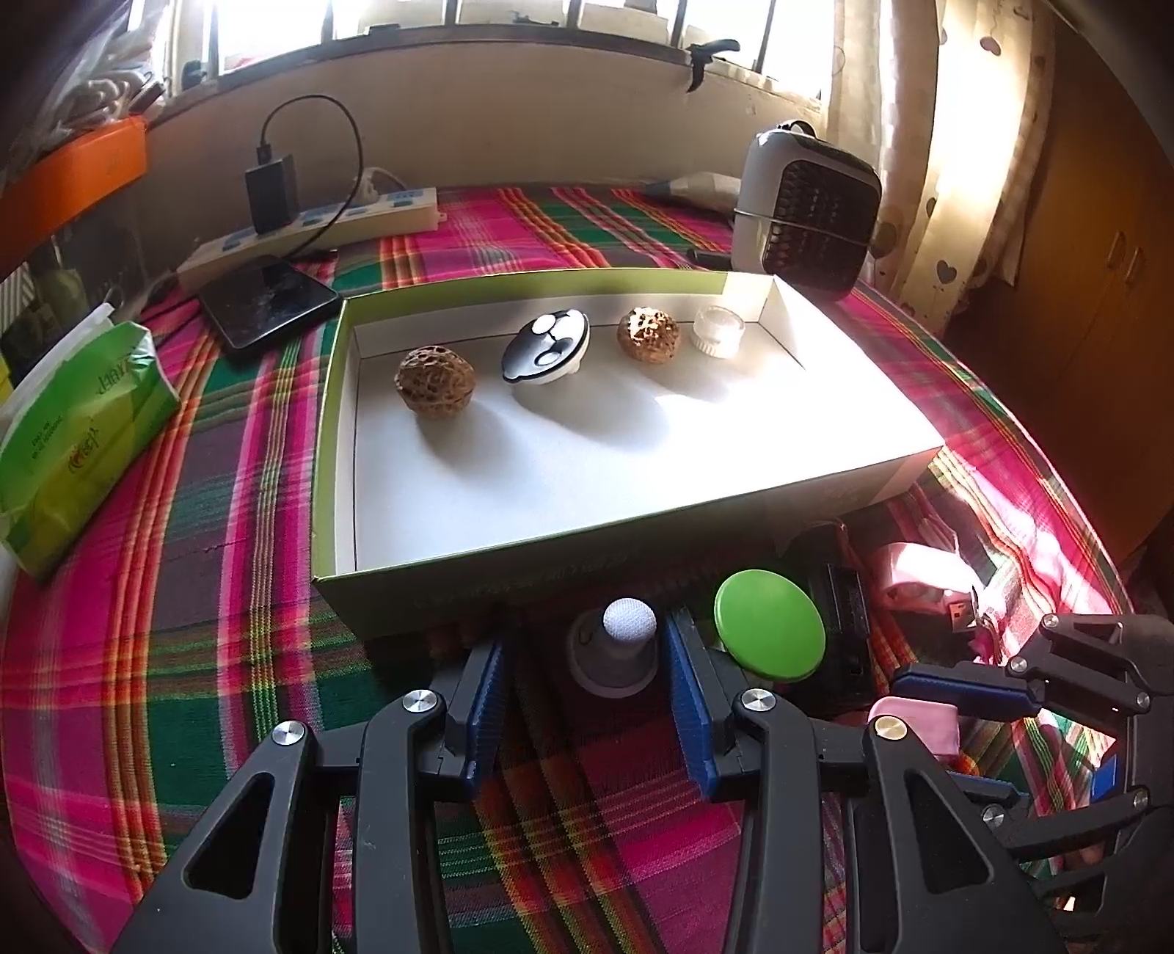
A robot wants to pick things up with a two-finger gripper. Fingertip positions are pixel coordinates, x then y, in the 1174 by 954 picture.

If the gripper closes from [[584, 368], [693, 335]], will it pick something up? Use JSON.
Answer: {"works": false, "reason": "blocked"}

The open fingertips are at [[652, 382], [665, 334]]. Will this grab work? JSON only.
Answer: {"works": true}

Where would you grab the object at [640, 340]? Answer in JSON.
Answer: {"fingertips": [[599, 348], [687, 353]]}

